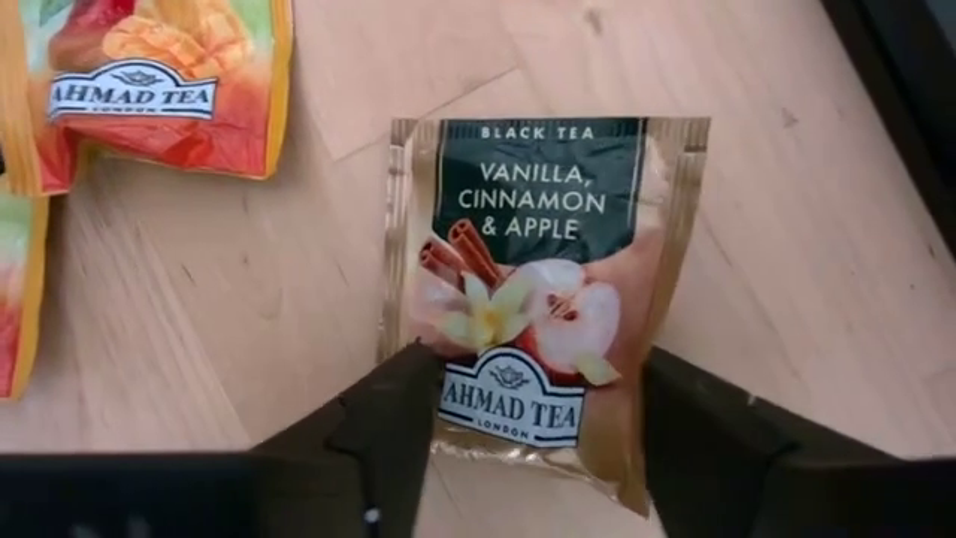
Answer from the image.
<question>Which way and how far, horizontally and vertically, to line the fingers up with the vanilla sachet near [541, 292]? Answer in a sentence.</question>
<answer>Centering the claw on the vanilla sachet near [541, 292] means moving it 0.001 meters to the right and 0.022 meters up.</answer>
